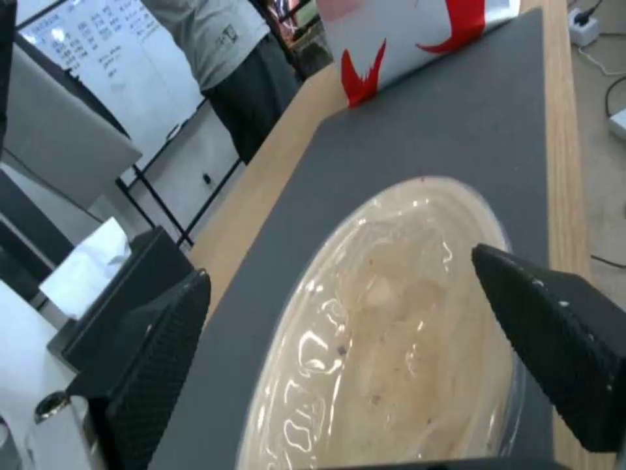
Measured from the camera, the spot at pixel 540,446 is 0.153 m away.
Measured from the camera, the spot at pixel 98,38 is 2.146 m away.
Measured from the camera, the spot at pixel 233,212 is 0.665 m away.
